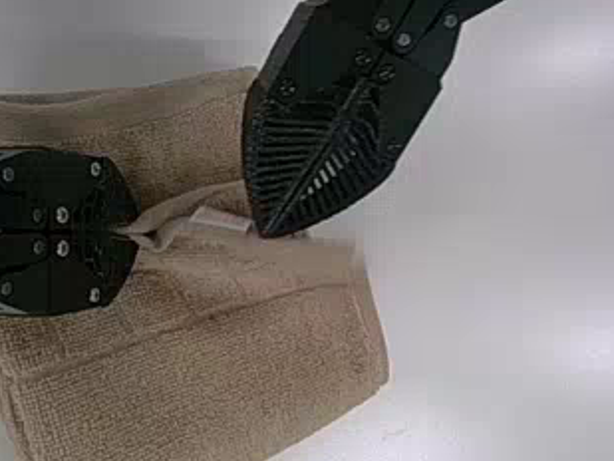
How far away from the viewer does the towel at pixel column 213, row 366 sit? It's 229 mm away.
Tell me how far into the scene point column 475, row 422 sits, measured from the camera. Approximately 359 mm.
What's the range from the camera to the white tag at pixel column 221, row 221? 221 mm, roughly.
how far away is point column 473, row 356 from the camera in this shot Maybe 360 mm.
What is the distance between the white tag at pixel column 221, row 221 and the towel at pixel column 213, row 366, measured point to point? About 78 mm apart.
am i right that point column 567, row 334 is further from camera than point column 157, row 340 yes
Less than 200 mm between the lens and point column 507, row 108? no
